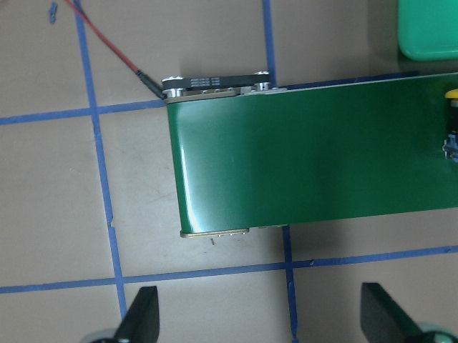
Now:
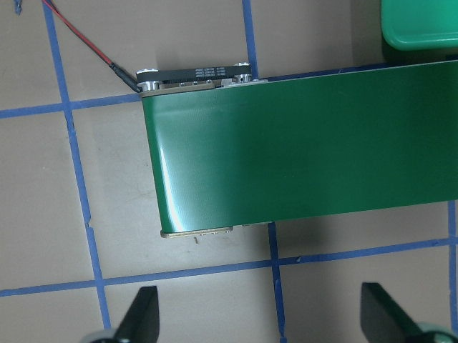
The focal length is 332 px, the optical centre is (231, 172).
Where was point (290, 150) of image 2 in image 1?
[307, 156]
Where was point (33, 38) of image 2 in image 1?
[64, 47]
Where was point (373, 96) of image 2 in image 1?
[389, 106]
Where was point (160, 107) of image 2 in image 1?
[183, 113]
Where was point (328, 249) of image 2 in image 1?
[340, 253]
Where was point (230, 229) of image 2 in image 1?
[247, 230]
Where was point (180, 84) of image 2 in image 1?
[203, 92]
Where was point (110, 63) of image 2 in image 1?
[136, 71]
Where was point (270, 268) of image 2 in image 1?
[283, 270]
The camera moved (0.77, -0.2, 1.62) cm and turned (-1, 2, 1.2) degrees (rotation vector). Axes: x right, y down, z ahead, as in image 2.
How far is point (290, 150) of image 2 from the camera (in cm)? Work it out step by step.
Same point in image 1: (307, 156)
Lens distortion: small
Corrected for the turn = (307, 156) rotated by (1, -2, -1.2) degrees = (295, 149)
Parallax in x = 295 − 290 = 5 px, too small to triangulate
Depth by eye ≈ 35.5 cm
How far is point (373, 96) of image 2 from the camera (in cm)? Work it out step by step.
Same point in image 1: (389, 106)
Lens distortion: small
Corrected for the turn = (389, 106) rotated by (1, -2, -1.2) degrees = (374, 98)
Parallax in y = 98 − 96 = 2 px, too small to triangulate
Depth by eye ≈ 35.0 cm
